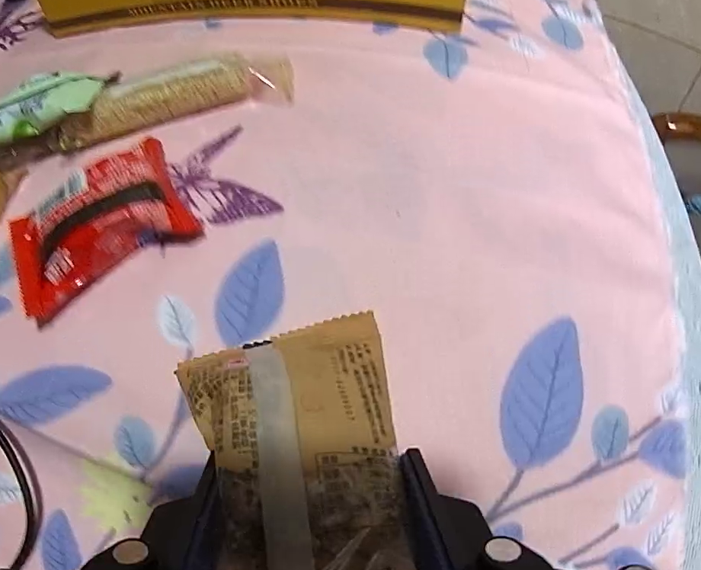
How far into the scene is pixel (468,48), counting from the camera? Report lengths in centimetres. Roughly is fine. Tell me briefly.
About 25 centimeters from the camera.
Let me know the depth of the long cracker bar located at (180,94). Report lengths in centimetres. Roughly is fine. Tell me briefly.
I'd estimate 21 centimeters.
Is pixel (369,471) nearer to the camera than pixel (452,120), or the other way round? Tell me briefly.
Pixel (369,471), it seems.
